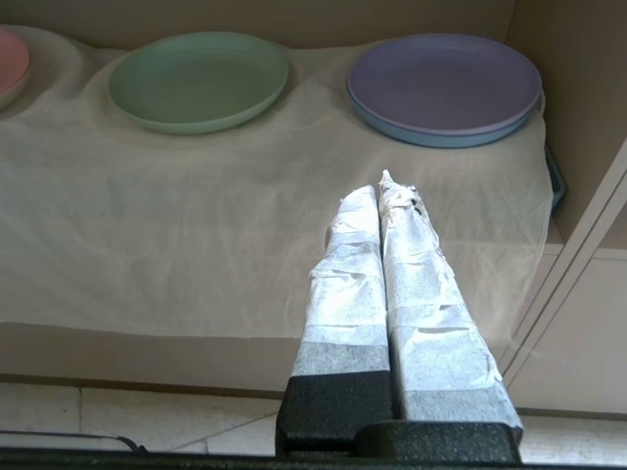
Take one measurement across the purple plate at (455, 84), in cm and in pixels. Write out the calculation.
True span ~ 19.2 cm
Opposite edges: (347, 84), (541, 84)
Span in the image = 541 - 347 = 194 px
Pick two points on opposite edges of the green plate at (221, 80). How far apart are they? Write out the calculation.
True span ~ 19.1 cm
Opposite edges: (109, 93), (288, 73)
Span in the image = sqrt((288 - 109)**2 + (93 - 73)**2) = 180 px
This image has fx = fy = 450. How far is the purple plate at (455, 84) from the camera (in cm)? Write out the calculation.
Depth = focal length * true span / span in the image = 450 * 19.2 / 194 = 44.5 cm
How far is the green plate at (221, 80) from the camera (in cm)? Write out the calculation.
Depth = focal length * true span / span in the image = 450 * 19.1 / 180 = 47.8 cm
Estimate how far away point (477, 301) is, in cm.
47.7
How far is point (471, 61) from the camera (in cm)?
50.6
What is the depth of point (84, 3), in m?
0.611
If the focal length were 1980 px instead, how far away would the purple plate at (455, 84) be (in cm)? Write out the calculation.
Depth = focal length * true span / span in the image = 1980 * 19.2 / 194 = 196.0 cm
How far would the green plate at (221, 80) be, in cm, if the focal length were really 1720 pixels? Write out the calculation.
Depth = focal length * true span / span in the image = 1720 * 19.1 / 180 = 182.5 cm
